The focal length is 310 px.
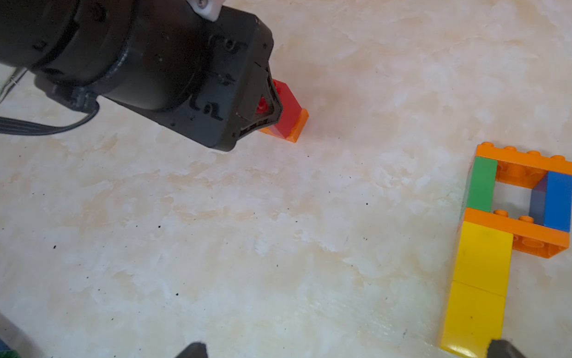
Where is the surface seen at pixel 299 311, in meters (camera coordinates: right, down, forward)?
(0.013, 0.095, 0.239)

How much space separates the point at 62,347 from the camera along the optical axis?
296 millimetres

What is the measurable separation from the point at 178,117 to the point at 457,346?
0.643ft

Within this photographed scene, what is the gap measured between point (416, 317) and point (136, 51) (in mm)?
217

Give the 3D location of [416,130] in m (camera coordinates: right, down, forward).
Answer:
(0.120, -0.042, 0.266)

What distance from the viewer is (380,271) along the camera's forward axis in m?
0.229

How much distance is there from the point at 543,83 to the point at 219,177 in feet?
1.021

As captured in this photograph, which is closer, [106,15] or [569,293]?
[106,15]

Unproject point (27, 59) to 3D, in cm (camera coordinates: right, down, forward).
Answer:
(-8.3, -3.6, 12.1)

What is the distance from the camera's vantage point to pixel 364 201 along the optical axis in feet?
0.841

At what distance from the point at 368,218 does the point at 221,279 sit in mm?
131

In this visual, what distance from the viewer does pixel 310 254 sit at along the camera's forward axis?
254mm

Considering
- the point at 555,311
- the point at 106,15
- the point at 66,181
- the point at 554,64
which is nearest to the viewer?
the point at 106,15

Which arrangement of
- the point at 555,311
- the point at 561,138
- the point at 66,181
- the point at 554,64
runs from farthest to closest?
the point at 66,181
the point at 554,64
the point at 561,138
the point at 555,311

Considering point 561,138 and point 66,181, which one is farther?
point 66,181

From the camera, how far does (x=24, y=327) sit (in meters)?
0.317

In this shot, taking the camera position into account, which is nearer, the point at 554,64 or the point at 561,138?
the point at 561,138

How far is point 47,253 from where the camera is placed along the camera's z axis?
0.344m

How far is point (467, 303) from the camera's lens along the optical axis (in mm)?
174

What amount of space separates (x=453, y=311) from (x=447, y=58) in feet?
0.741

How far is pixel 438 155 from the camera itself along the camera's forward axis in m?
0.250

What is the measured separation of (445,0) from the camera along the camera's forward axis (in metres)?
0.316

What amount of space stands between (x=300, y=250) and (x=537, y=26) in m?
0.305
